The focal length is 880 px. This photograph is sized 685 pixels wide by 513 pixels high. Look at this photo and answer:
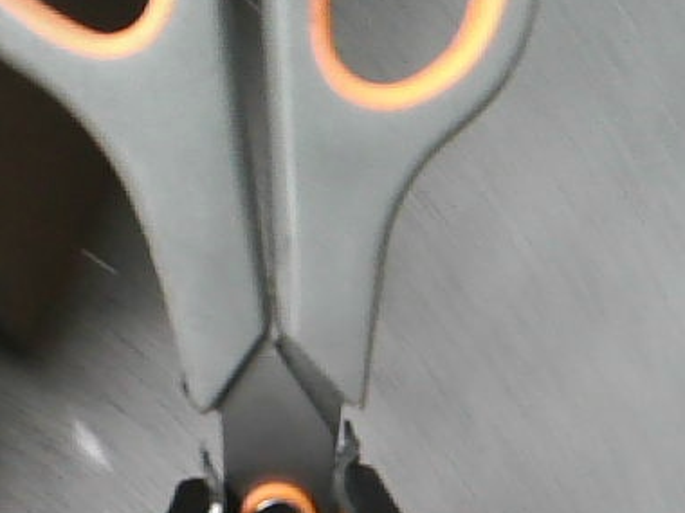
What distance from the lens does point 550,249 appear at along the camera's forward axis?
0.37m

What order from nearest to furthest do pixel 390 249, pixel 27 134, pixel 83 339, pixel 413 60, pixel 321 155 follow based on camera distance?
pixel 321 155
pixel 27 134
pixel 83 339
pixel 390 249
pixel 413 60

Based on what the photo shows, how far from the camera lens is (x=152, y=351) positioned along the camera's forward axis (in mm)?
329

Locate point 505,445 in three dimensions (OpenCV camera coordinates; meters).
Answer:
(0.060, 0.070, 0.332)

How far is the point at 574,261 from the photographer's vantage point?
37.0cm

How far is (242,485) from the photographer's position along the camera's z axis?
0.09 meters

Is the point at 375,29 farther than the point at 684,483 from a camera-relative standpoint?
Yes

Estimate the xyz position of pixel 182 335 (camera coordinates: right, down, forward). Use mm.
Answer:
(-16, 8, 87)

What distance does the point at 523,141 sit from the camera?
393mm

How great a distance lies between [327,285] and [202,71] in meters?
0.02

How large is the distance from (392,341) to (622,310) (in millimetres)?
95

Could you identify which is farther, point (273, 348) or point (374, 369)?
point (374, 369)

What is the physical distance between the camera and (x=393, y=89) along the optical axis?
0.277 ft

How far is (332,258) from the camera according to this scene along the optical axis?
8.8 centimetres

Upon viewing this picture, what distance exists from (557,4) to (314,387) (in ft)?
1.22

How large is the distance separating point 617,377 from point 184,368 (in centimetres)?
29.1

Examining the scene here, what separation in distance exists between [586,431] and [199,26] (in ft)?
0.96

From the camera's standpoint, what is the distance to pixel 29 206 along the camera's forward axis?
0.24m

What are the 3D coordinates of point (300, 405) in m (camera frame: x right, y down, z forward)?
(-0.004, 0.016, 0.092)

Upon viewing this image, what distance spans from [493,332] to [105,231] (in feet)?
0.51

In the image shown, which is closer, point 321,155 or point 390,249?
point 321,155

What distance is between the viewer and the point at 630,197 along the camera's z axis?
38.7 cm

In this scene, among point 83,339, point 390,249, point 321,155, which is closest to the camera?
point 321,155
